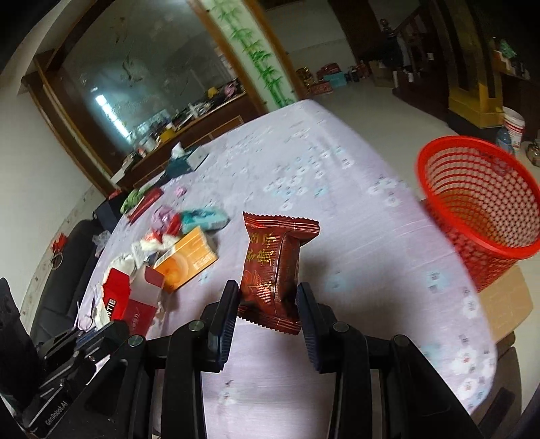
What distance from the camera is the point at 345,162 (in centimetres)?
29.2

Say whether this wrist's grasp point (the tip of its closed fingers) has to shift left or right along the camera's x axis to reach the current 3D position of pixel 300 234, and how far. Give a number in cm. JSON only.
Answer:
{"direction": "right", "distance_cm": 1.9}

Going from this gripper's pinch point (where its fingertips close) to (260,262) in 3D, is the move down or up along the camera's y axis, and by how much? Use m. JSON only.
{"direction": "up", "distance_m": 0.020}

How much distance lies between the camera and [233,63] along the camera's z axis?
83.0 cm

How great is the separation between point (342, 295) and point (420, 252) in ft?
0.28

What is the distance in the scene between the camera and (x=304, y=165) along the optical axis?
34.3cm

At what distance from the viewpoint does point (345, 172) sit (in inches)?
10.85

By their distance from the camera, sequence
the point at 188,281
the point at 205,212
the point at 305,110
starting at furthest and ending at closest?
the point at 305,110
the point at 205,212
the point at 188,281

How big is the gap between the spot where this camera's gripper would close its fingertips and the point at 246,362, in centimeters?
9.6

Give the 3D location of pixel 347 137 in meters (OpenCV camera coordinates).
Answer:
(0.154, -0.181, 0.341)

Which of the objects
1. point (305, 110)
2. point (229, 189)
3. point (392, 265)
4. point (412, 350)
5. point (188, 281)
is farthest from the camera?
point (305, 110)

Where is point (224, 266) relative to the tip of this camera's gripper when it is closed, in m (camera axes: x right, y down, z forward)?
(-0.056, 0.008, 0.142)

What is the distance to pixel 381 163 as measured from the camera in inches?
10.00

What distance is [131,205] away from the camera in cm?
72.9

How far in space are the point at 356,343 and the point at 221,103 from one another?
1.24 meters

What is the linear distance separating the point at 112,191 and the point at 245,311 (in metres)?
1.95

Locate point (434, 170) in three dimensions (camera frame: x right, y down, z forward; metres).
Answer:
(0.221, -0.082, 0.195)

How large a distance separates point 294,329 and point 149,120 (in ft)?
5.37

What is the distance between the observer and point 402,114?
1.67 metres

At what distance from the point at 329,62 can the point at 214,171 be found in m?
4.41

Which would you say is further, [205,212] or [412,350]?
[205,212]

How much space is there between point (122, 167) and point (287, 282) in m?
1.60

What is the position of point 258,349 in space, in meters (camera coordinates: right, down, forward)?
(-0.007, 0.110, 0.174)

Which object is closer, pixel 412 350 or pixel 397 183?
pixel 412 350

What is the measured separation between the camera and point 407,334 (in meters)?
0.12

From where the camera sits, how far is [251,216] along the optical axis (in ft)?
0.44

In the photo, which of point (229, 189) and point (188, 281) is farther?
point (229, 189)
